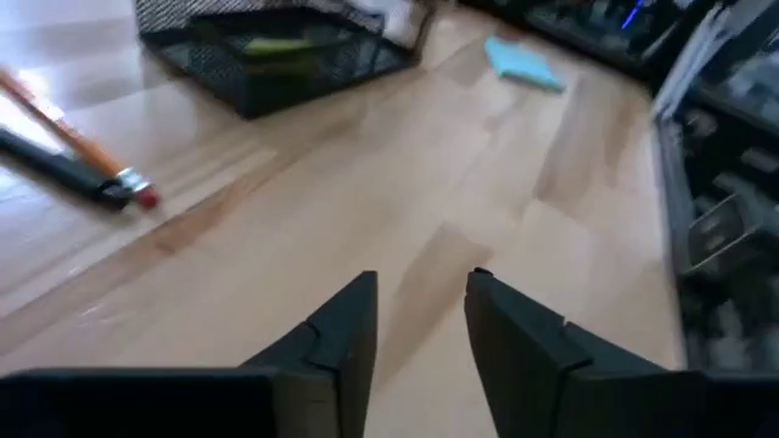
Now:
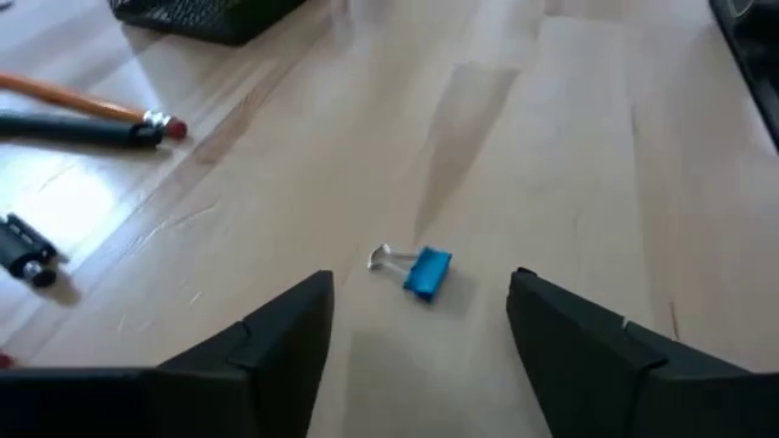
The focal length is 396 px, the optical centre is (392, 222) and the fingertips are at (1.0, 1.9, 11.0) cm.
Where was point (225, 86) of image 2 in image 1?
[218, 160]
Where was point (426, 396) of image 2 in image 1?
out of view
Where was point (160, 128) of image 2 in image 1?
[128, 193]
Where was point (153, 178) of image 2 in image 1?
[101, 246]
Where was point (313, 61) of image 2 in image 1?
[313, 163]
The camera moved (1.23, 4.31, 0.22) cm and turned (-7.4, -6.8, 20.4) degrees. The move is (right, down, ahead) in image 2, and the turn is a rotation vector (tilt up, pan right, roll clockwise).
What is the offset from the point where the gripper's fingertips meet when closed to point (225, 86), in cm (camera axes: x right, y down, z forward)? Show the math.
Same point in image 1: (218, 160)
Lens distortion: small
Corrected for the turn = (218, 160) rotated by (7.4, 6.8, -20.4) degrees = (249, 167)
Shift in y = 167 - 86 = 81 px
Pixels from centre = 167 - 222 = -55 px
Depth = (focal length * move down - pixels from centre * move ahead) / shift = (396 * 4.31 - (-55) * 0.22) / 81 = (1706.76 - (-12.1)) / 81 = 1718.86 / 81 = 21.2 cm
Right of the camera = (x - centre x) * depth / focal length = (225 - 392) * 21.2 / 396 = -8.9 cm
Down from the camera = (y - centre y) * depth / focal length = (86 - 222) * 21.2 / 396 = -7.3 cm
From the fingertips = (right, down, depth) - fingertips = (-8.9, -7.3, 21.2) - (1.0, 1.9, 11.0) = (-9.9, -9.2, 10.2) cm
If I closed now, would that point be between the fingertips? no
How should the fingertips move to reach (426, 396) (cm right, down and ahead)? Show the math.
Same point in image 1: out of view, so can't triangulate
Depth by eye: about 10.4 cm
Right of the camera = (x - centre x) * depth / focal length = (426 - 392) * 10.4 / 396 = 0.9 cm
Down from the camera = (y - centre y) * depth / focal length = (396 - 222) * 10.4 / 396 = 4.6 cm
From the fingertips = (right, down, depth) - fingertips = (0.9, 4.6, 10.4) - (1.0, 1.9, 11.0) = (-0.1, 2.7, -0.6) cm
If I closed now, would that point be between the fingertips? no
